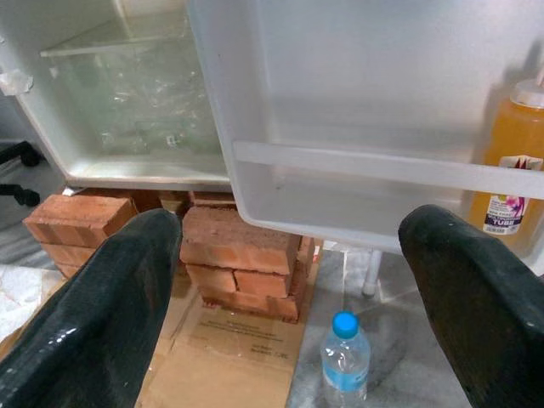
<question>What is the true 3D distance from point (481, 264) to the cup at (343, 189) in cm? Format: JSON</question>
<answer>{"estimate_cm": null}</answer>
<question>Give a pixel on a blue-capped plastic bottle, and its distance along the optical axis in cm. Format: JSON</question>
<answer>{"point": [344, 361], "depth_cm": 45.3}</answer>
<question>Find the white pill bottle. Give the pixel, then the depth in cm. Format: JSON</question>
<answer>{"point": null, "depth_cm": null}</answer>
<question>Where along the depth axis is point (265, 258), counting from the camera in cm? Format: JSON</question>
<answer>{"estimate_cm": 59.0}</answer>
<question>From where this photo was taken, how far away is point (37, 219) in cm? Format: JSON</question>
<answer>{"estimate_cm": 72.2}</answer>
